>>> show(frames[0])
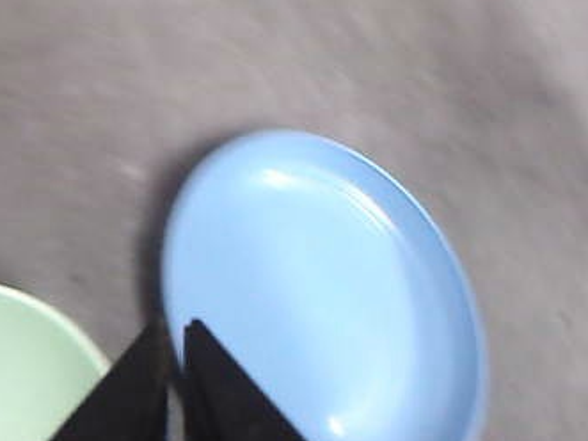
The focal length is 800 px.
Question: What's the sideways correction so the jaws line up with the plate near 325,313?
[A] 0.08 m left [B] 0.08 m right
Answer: [B]

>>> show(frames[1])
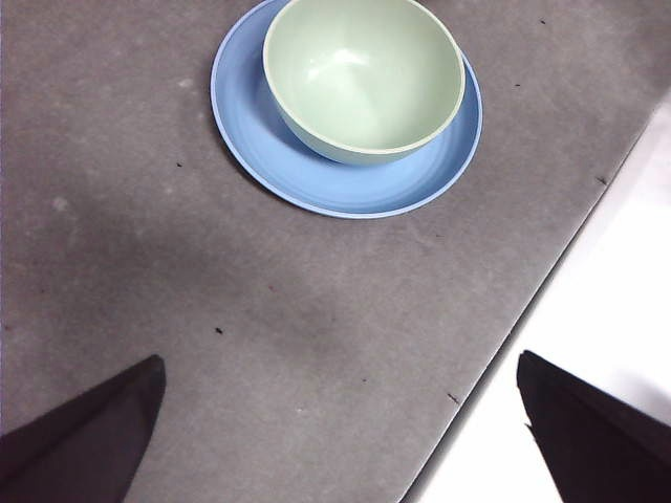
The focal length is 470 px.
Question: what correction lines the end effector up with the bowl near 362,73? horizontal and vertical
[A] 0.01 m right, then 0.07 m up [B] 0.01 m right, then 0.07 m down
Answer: [A]

